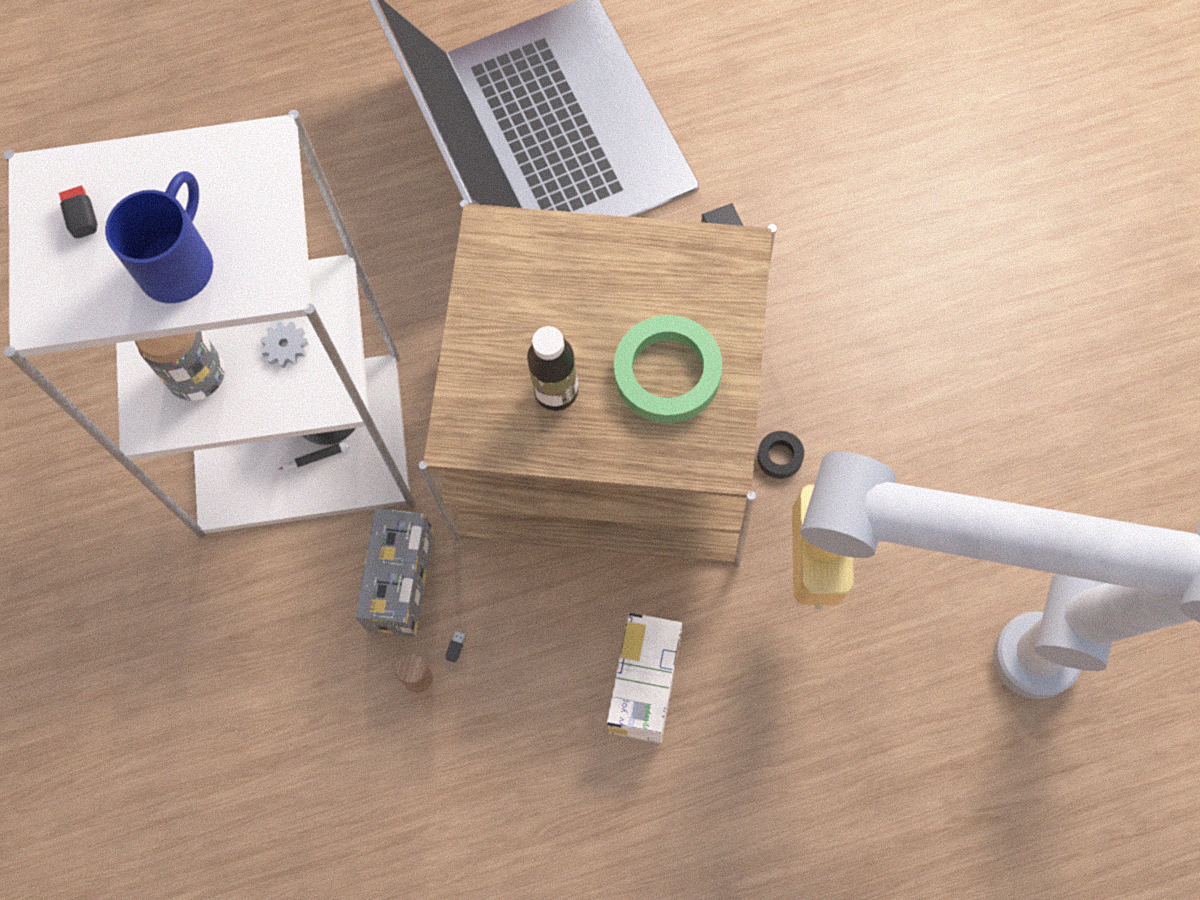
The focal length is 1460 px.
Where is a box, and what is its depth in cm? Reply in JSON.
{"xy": [395, 572], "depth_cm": 170.2}
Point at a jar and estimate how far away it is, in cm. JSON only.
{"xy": [184, 364], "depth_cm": 146.3}
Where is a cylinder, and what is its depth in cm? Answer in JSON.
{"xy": [413, 672], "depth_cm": 167.5}
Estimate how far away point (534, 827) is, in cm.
167.5
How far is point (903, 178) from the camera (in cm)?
193.7
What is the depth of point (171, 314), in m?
1.275
